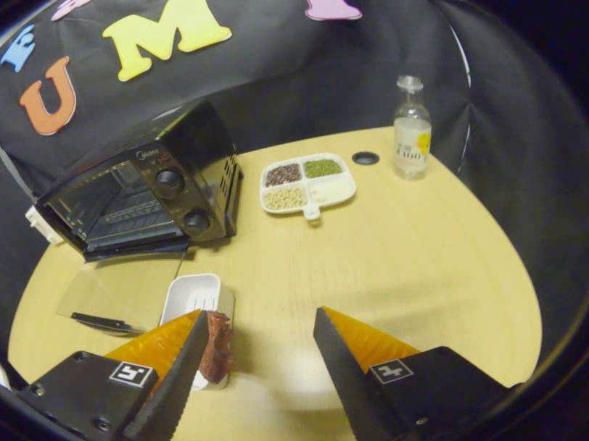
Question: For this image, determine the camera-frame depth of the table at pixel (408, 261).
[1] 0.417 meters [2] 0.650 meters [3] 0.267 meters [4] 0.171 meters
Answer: [3] 0.267 meters

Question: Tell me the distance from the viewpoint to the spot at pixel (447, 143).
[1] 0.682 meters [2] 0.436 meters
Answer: [1] 0.682 meters

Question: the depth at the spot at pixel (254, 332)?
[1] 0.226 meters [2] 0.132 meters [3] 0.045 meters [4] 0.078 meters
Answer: [1] 0.226 meters

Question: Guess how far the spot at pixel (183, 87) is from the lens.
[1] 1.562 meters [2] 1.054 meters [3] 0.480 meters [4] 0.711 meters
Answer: [3] 0.480 meters

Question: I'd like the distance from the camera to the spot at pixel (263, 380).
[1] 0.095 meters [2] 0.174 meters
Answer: [2] 0.174 meters

